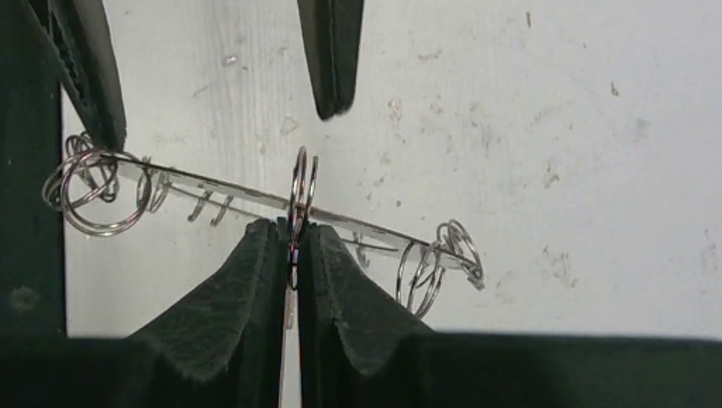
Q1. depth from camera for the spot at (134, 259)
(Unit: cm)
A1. 37.5

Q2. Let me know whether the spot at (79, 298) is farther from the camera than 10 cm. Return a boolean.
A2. true

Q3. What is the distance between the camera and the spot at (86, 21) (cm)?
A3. 9.9

